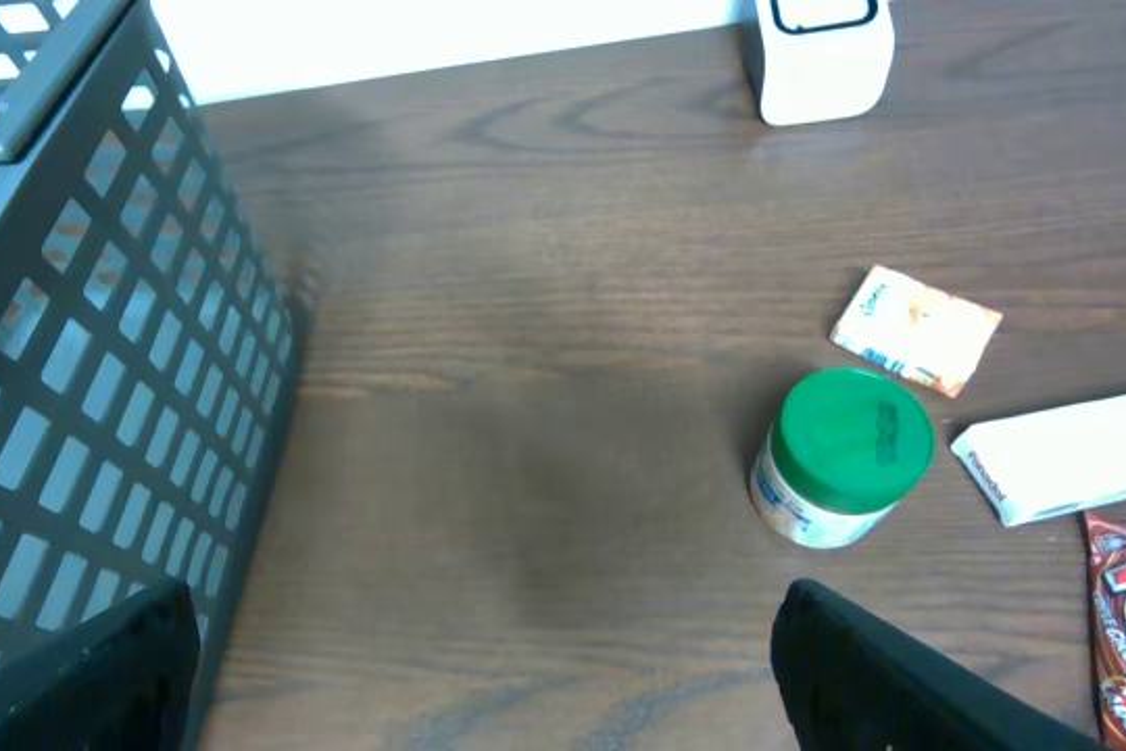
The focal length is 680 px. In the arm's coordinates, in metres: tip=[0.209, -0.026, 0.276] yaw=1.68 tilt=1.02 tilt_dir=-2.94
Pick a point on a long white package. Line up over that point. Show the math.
Long white package: at (1051, 459)
Where the gripper would land: (561, 743)
Error right in the image ≈ 0.261 m
Error up in the image ≈ 0.125 m
Image right, in the arm's axes = (cos(yaw), sin(yaw)) = (cos(1.68), sin(1.68)) = (-0.109, 0.994)
Image up, in the arm's axes = (-sin(yaw), cos(yaw)) = (-0.994, -0.109)
Move = error right * image right + error up * image up = 0.261 * (-0.109, 0.994) + 0.125 * (-0.994, -0.109) = (-0.153, 0.246) m
New position = tip + move = (0.209, -0.026) + (-0.153, 0.246) = (0.056, 0.220) m
Distance to move = sqrt((-0.153)^2 + 0.246^2) = 0.290 m
Lined up before moving (within 0.02 m)? 0.290 >= 0.02, so no
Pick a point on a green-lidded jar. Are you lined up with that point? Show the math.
Green-lidded jar: at (847, 449)
Where the gripper would land: (561, 743)
Error right in the image ≈ 0.140 m
Error up in the image ≈ 0.112 m
Image right, in the arm's axes = (cos(yaw), sin(yaw)) = (cos(1.68), sin(1.68)) = (-0.109, 0.994)
Image up, in the arm's axes = (-sin(yaw), cos(yaw)) = (-0.994, -0.109)
Move = error right * image right + error up * image up = 0.140 * (-0.109, 0.994) + 0.112 * (-0.994, -0.109) = (-0.127, 0.127) m
New position = tip + move = (0.209, -0.026) + (-0.127, 0.127) = (0.082, 0.101) m
Distance to move = sqrt((-0.127)^2 + 0.127^2) = 0.180 m
Lined up (within 0.02 m)? 0.180 >= 0.02, so no
